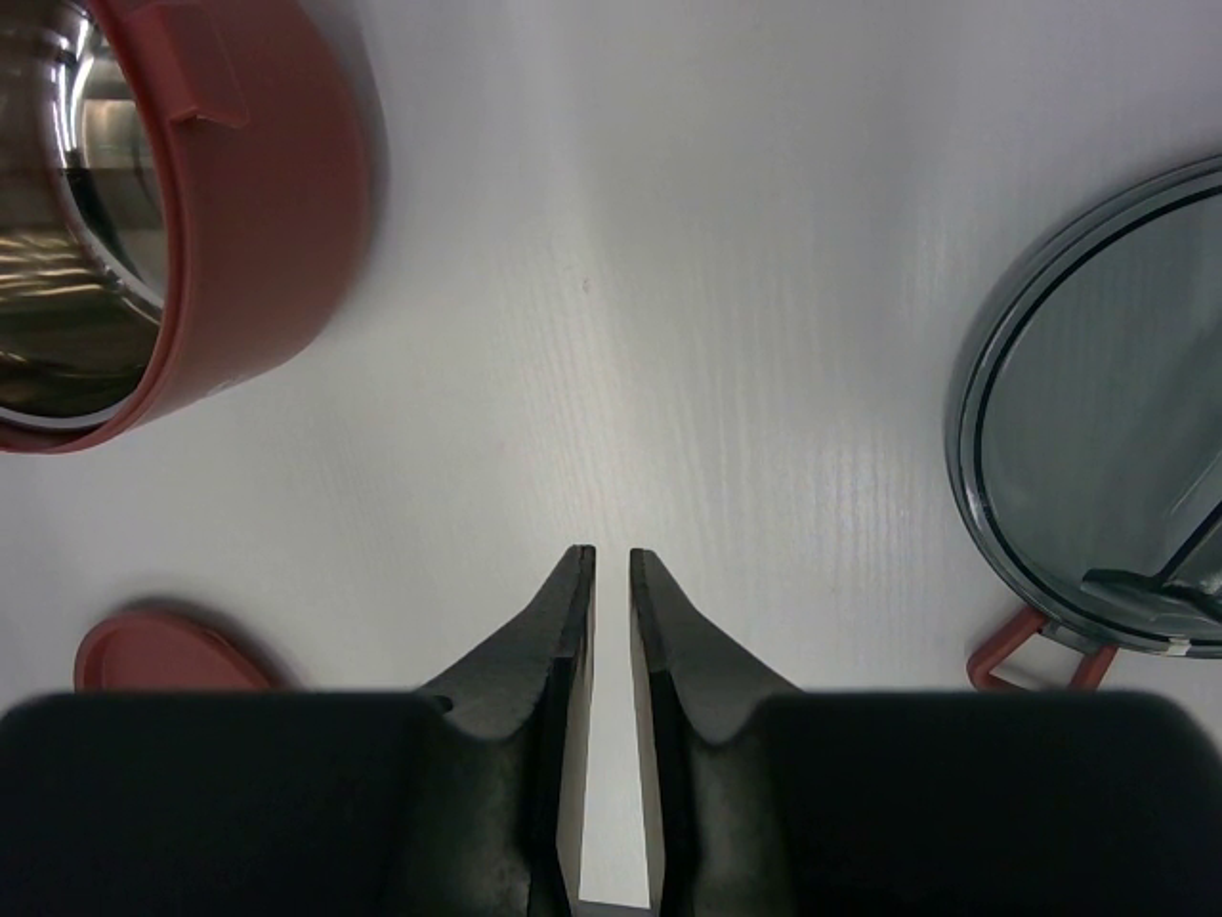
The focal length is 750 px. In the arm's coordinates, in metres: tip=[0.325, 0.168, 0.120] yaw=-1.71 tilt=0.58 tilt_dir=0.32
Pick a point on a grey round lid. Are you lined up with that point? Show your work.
Grey round lid: pixel (1083, 444)
Where the gripper would land: (705, 413)
Offset right in the image ≈ 0.110 m
Offset up in the image ≈ 0.001 m
Image right, in the arm's axes = (cos(yaw), sin(yaw)) = (cos(-1.71), sin(-1.71)) = (-0.139, -0.990)
Image up, in the arm's axes = (-sin(yaw), cos(yaw)) = (0.990, -0.139)
Move = offset right × image right + offset up × image up = 0.110 × (-0.139, -0.990) + 0.001 × (0.990, -0.139) = (-0.014, -0.109) m
New position = tip + move = (0.325, 0.168) + (-0.014, -0.109) = (0.311, 0.059) m
Distance to move = √((-0.014)² + (-0.109)²) = 0.110 m
Lined up (within 0.02 m)? 0.110 ≥ 0.02, so no
